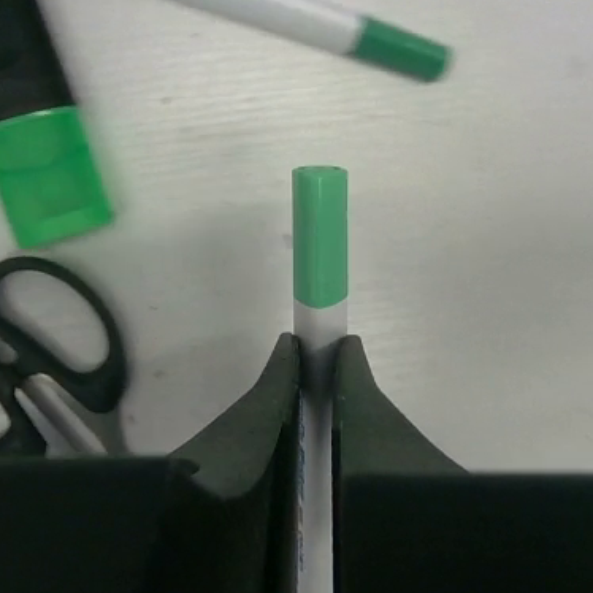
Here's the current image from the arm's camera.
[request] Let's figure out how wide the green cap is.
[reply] roughly 0.012 meters
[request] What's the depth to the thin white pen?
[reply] roughly 0.132 meters
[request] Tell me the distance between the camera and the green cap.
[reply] roughly 0.185 meters
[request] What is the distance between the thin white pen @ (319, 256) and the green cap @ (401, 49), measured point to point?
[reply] roughly 0.086 meters
